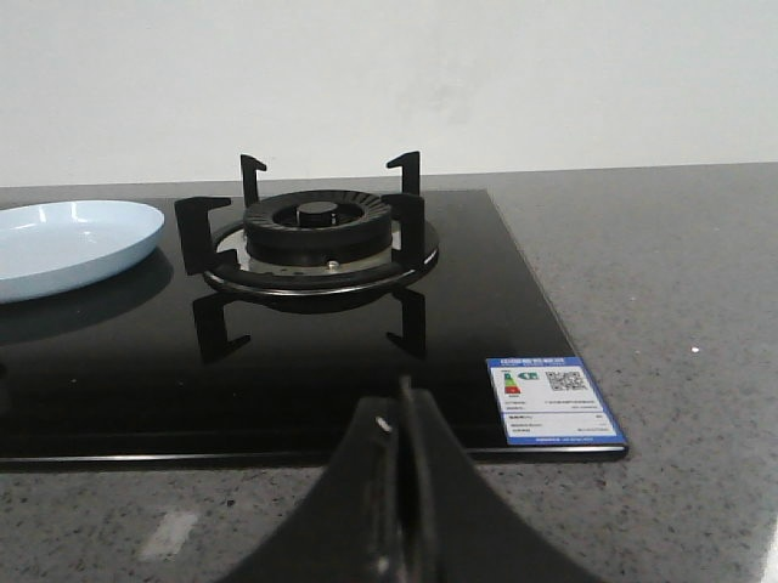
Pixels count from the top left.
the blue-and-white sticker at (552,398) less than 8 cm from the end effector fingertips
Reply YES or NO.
NO

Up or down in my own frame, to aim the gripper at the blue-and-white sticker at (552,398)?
down

